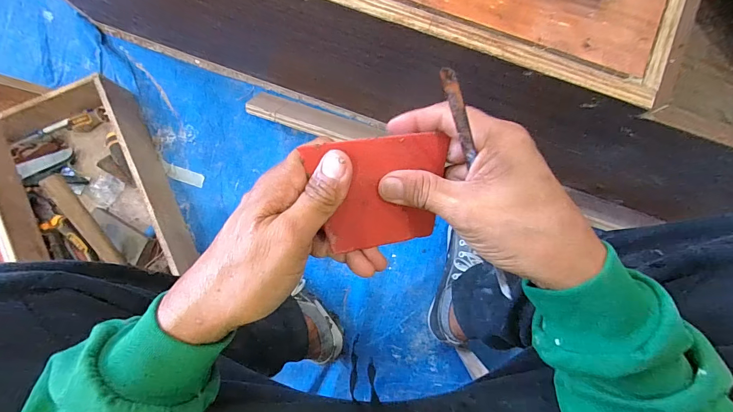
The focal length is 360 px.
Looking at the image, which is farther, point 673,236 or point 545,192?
point 673,236

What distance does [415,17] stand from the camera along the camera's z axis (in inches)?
13.76

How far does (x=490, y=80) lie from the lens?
16.12 inches

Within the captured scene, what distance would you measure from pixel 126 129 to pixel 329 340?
49.1 centimetres

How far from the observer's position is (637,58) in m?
0.346

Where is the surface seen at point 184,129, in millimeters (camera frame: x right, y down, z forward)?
(-337, -141, 668)

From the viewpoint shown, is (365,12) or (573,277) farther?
(365,12)

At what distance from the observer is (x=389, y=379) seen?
2.106 feet

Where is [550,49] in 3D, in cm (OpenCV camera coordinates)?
(17.7, -15.1, 34.8)

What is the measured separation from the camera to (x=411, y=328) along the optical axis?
65.7 cm

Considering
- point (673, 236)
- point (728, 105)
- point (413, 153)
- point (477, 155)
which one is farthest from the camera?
point (728, 105)

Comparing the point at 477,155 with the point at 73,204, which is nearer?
the point at 477,155

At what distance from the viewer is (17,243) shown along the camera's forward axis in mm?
486

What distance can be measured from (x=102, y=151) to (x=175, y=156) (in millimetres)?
131

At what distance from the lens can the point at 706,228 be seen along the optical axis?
1.025 feet

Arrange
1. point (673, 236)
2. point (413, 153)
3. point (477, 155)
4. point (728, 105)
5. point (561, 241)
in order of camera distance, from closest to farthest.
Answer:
point (561, 241)
point (477, 155)
point (413, 153)
point (673, 236)
point (728, 105)

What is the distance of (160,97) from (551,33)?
653mm

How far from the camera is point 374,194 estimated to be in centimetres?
26.0

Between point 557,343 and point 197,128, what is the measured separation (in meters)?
0.659

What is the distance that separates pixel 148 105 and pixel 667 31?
767mm

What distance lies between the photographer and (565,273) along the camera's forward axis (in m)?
0.211

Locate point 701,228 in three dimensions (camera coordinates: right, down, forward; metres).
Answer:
(0.294, 0.020, 0.317)

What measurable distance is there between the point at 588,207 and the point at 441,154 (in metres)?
0.520
